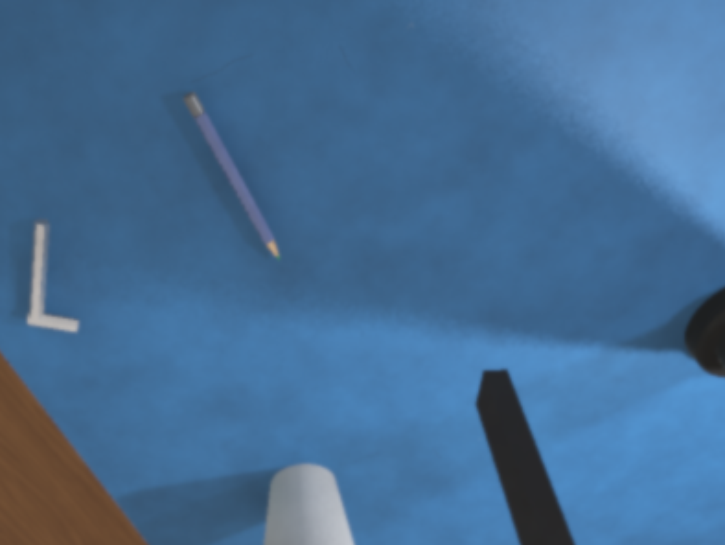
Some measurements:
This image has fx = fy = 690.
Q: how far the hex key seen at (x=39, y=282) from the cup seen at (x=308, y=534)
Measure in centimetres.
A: 27.9 centimetres
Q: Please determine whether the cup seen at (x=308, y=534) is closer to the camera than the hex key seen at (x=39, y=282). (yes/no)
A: no
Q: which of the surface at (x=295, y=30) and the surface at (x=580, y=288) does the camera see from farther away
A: the surface at (x=580, y=288)
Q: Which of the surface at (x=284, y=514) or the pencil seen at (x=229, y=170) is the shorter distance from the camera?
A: the pencil seen at (x=229, y=170)
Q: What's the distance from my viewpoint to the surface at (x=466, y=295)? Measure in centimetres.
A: 50.3 centimetres
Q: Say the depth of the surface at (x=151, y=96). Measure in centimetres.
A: 38.3 centimetres
